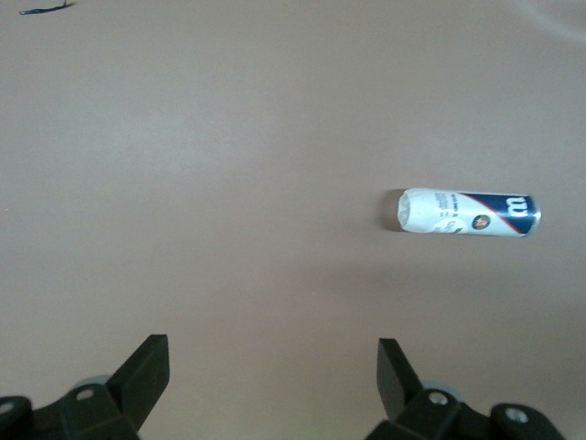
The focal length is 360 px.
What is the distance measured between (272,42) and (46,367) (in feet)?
2.33

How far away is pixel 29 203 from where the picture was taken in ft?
2.00

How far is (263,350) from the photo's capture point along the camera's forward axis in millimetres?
664

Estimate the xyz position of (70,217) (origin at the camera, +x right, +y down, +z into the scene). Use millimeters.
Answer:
(-395, -11, 616)

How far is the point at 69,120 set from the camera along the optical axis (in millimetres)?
595

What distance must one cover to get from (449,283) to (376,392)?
253 mm

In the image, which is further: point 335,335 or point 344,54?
point 335,335

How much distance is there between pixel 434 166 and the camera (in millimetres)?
633

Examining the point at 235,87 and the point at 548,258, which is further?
the point at 548,258

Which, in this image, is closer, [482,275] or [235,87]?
[235,87]

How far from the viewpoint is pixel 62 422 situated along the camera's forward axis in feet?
0.31

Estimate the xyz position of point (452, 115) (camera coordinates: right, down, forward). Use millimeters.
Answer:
(277, -191, 623)

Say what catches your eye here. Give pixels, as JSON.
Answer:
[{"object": "small dark scrap", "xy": [44, 10]}]

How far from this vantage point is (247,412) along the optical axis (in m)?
0.68

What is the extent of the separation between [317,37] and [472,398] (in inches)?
29.02

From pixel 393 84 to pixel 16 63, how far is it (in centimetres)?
62.8

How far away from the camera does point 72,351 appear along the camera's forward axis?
2.125 ft

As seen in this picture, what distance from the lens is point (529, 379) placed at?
0.69m
